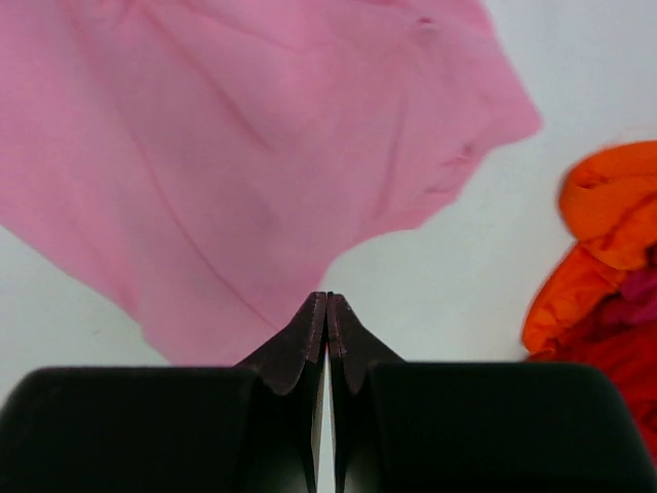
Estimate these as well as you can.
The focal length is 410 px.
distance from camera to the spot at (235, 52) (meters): 0.185
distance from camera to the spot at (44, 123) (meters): 0.170
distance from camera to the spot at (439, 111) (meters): 0.248
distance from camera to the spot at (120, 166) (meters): 0.191
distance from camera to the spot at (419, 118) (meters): 0.244
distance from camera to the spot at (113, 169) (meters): 0.191
